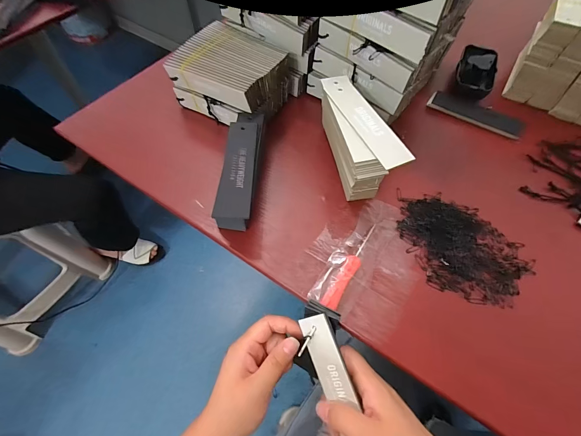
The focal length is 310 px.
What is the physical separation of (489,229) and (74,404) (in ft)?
4.046

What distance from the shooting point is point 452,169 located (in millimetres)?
392

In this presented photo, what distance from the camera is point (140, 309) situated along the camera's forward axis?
108.7cm

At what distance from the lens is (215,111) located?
400 millimetres

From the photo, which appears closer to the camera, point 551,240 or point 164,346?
point 551,240

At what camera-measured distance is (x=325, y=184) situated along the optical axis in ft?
1.221

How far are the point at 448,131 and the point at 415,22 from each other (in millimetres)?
179

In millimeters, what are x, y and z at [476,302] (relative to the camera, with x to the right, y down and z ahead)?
(182, 83, 301)

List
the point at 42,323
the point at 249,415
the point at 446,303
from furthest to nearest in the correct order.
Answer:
1. the point at 42,323
2. the point at 446,303
3. the point at 249,415

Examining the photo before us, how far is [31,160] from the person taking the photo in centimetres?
102.1

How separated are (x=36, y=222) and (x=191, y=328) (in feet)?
1.882

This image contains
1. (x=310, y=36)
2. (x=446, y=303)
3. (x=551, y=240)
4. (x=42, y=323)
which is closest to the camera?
(x=446, y=303)

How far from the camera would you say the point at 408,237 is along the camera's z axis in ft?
1.101

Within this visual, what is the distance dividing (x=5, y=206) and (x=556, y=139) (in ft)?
3.527

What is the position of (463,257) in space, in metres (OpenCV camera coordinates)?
(0.182, 0.041, 0.323)

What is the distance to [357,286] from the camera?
304 mm

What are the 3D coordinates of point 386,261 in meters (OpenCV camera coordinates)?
(0.101, 0.045, 0.322)

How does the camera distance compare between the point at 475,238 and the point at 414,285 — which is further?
the point at 475,238

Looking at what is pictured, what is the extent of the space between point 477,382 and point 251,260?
0.758 ft

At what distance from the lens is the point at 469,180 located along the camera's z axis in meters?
0.382

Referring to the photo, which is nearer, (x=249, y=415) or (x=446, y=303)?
(x=249, y=415)

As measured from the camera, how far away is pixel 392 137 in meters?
0.296

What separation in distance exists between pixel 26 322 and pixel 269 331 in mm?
1025
